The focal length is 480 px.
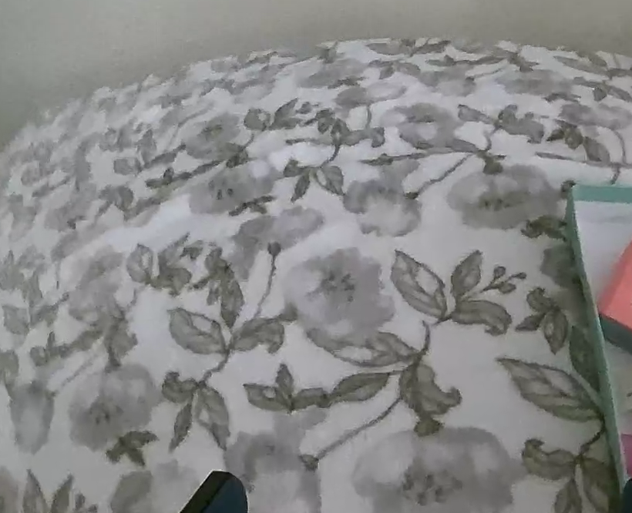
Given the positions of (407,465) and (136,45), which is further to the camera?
(136,45)

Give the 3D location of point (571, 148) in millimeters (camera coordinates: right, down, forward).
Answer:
(193, -93, 328)

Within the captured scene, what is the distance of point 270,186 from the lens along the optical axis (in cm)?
37.2

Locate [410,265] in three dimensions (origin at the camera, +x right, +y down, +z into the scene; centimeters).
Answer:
(5.8, 0.5, 28.7)

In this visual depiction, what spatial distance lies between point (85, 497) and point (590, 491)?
0.283 m

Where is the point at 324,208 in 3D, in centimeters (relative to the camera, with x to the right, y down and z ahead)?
(0.6, -3.4, 34.0)

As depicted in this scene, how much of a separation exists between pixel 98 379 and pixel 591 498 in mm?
305

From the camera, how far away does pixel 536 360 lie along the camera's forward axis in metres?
0.224

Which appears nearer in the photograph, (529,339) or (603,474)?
(603,474)

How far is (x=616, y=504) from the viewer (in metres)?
0.163

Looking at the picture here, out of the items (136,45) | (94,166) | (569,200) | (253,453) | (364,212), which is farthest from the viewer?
(136,45)

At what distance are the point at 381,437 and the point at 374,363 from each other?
0.043 meters

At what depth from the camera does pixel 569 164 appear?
301 millimetres

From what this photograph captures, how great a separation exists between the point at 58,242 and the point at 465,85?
416 millimetres

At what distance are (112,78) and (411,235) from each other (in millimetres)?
643

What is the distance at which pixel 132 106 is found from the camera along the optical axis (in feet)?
1.919

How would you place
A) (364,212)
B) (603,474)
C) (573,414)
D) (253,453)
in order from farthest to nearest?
(364,212), (253,453), (573,414), (603,474)

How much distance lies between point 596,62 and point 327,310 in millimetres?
408

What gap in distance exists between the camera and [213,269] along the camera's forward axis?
327 mm

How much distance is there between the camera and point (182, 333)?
0.298 metres

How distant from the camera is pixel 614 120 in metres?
0.346

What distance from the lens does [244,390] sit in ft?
0.846

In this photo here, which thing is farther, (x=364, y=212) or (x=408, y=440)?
(x=364, y=212)
